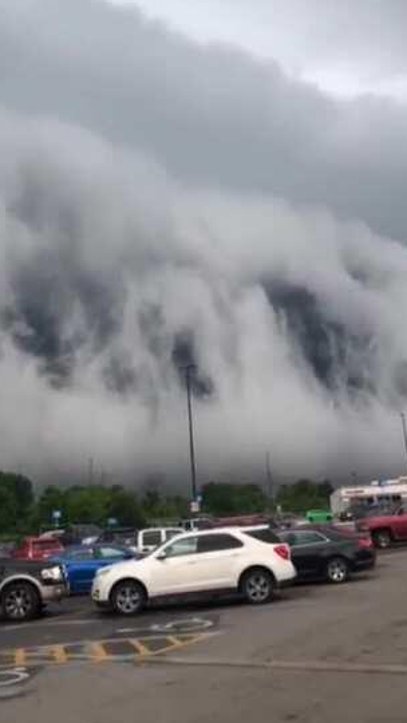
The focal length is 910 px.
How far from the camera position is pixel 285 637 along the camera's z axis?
13.2 metres

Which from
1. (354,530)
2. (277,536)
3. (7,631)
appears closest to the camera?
(7,631)

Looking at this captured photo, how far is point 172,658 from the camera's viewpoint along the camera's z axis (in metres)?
12.1

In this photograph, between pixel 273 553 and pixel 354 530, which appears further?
pixel 354 530

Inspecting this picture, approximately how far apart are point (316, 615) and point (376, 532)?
796 inches

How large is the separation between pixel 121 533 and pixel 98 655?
31.0 m

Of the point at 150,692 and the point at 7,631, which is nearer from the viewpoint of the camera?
the point at 150,692

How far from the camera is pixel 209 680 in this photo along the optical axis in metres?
10.1

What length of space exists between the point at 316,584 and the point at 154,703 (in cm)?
1401

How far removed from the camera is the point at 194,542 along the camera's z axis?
61.9 ft

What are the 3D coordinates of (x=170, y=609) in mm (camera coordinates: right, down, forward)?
(-670, 5101, 19017)

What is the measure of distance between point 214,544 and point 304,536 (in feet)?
16.1

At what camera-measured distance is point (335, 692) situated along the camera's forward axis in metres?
8.99

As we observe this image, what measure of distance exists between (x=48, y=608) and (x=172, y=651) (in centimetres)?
952

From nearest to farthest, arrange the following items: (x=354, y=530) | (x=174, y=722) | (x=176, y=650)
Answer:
(x=174, y=722)
(x=176, y=650)
(x=354, y=530)

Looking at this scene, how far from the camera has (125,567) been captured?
61.3 feet

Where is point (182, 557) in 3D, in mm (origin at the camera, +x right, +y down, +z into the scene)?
(-417, 3969, 18676)

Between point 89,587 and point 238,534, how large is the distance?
284 inches

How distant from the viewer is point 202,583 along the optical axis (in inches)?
725

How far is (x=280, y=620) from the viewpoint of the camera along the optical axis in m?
15.4

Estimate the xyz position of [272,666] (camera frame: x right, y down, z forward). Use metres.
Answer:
(0.81, 3.58, 10.88)

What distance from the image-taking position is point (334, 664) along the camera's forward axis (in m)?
10.6

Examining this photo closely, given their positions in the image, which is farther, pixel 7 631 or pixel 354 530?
pixel 354 530
